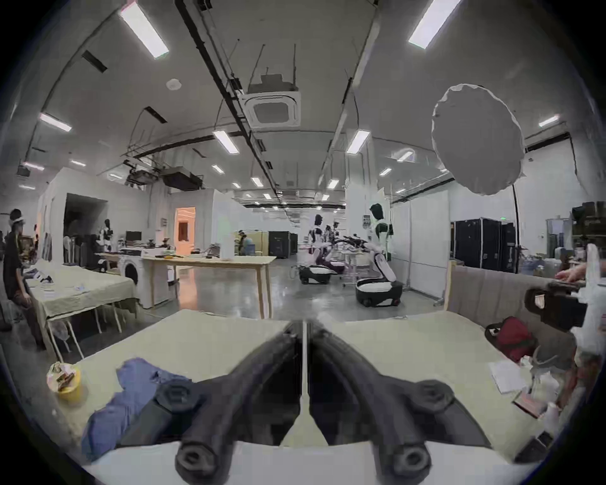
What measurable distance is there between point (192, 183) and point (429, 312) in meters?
8.041

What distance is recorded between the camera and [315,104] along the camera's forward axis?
14.532 feet

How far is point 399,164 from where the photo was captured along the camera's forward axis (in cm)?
735.9

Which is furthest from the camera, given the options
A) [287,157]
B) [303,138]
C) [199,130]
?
[287,157]

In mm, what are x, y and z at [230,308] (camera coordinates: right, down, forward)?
(-1079, 979, 2405)

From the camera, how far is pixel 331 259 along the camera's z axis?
524.8cm

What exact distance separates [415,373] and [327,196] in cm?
863.8

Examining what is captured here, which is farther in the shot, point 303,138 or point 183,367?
point 303,138

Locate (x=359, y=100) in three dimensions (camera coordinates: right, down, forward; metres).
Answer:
(1.660, -4.196, 4.045)

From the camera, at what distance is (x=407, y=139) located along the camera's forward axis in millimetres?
5518

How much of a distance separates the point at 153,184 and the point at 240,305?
7.148m

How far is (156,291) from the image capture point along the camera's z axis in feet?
6.369

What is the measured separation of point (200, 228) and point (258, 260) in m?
5.725

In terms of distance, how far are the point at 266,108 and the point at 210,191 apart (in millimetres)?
5068

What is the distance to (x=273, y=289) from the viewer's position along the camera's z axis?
355.4 cm

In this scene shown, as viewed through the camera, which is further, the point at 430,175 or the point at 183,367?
the point at 430,175

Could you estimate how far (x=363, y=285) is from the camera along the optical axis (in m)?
2.544

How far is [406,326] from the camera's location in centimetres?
89.8

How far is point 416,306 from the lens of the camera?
2.261 meters

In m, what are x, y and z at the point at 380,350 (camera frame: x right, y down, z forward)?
(0.364, 0.508, 0.697)

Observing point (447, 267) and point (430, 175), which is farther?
point (430, 175)

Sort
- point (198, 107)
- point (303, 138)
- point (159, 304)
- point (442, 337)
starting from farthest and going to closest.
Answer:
1. point (303, 138)
2. point (198, 107)
3. point (159, 304)
4. point (442, 337)

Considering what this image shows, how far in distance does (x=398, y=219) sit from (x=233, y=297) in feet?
12.205
